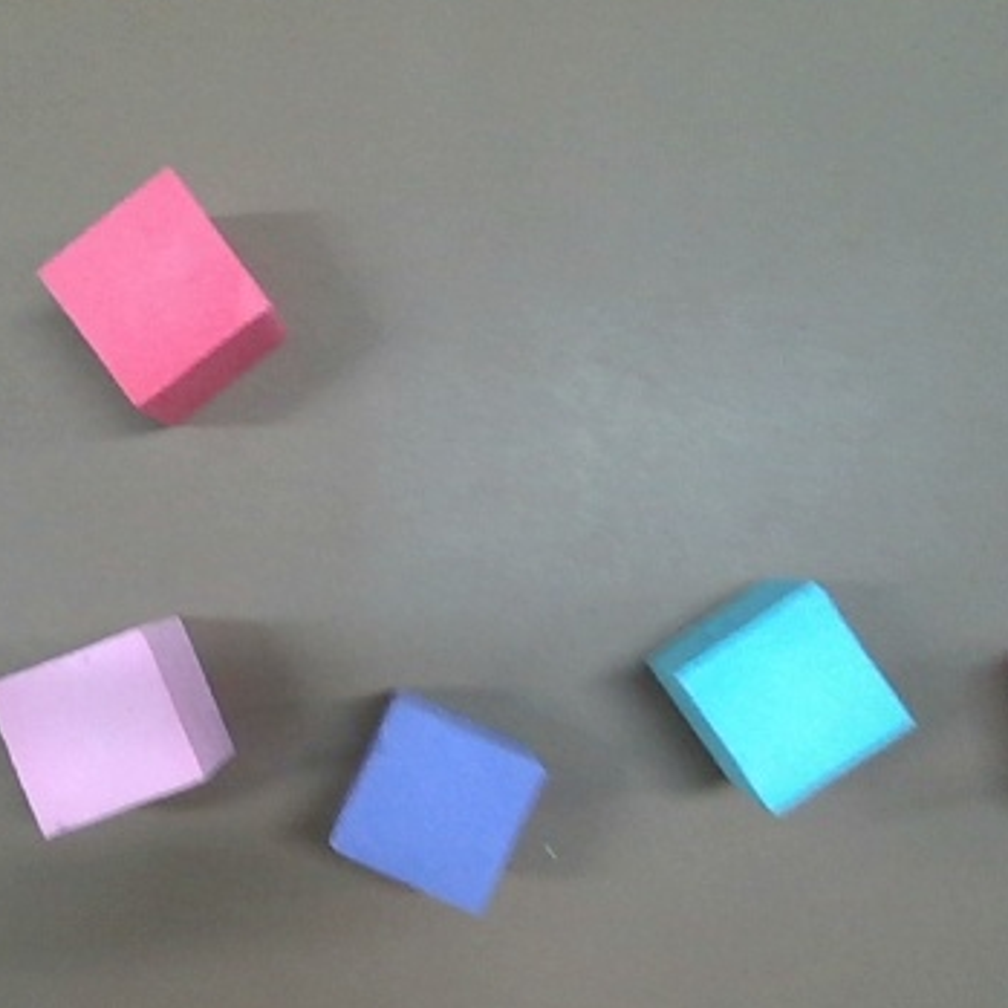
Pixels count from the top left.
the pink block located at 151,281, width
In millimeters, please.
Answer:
58 millimeters
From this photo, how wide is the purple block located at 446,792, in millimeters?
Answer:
60 millimeters
